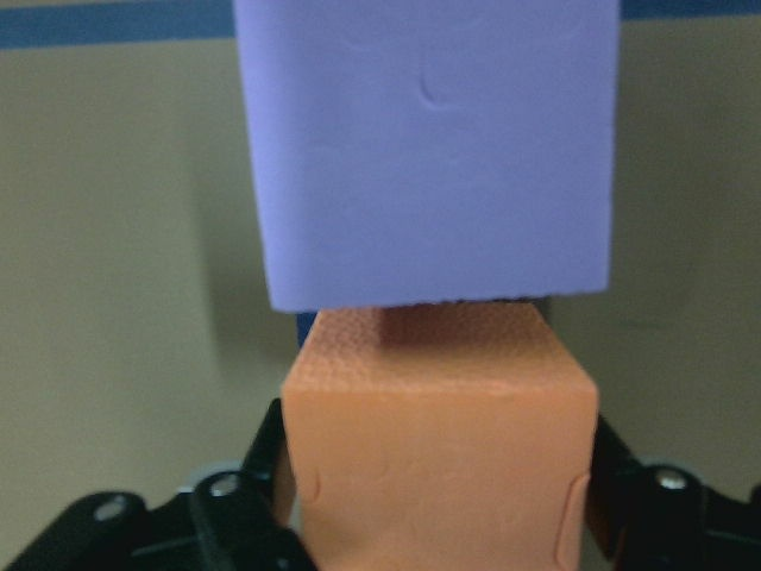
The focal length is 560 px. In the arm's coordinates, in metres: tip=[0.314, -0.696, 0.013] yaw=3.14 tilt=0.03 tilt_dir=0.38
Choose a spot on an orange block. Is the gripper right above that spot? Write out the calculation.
Orange block: pixel (440, 452)
Spot straight below the gripper: (430, 418)
Offset right in the image ≈ 0.002 m
Offset up in the image ≈ 0.017 m (measured parallel to the ground, though from here the point appears below the landing spot)
Image right, in the arm's axes = (cos(yaw), sin(yaw)) = (cos(3.14), sin(3.14)) = (-1.000, 0.002)
Image up, in the arm's axes = (-sin(yaw), cos(yaw)) = (-0.002, -1.000)
Move = offset right * image right + offset up * image up = 0.002 * (-1.000, 0.002) + 0.017 * (-0.002, -1.000) = (-0.002, -0.017) m
Target = tip + move = (0.314, -0.696) + (-0.002, -0.017) = (0.312, -0.713) m
Distance to move = sqrt((-0.002)^2 + (-0.017)^2) = 0.017 m
Lined up (within 0.02 m)? 0.017 < 0.02, so yes
